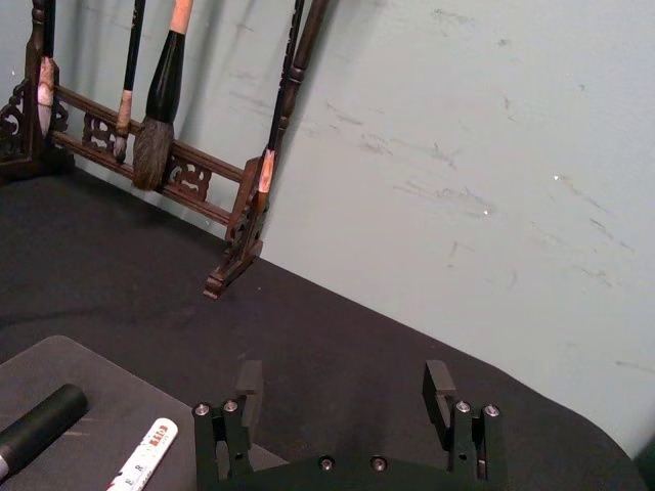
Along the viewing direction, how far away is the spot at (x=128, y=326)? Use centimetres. 30
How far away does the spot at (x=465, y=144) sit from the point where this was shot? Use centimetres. 35
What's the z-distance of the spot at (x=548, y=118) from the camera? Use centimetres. 32
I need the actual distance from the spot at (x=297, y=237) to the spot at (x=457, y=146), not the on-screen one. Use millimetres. 183
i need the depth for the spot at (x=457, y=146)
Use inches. 14
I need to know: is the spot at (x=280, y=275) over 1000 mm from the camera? no
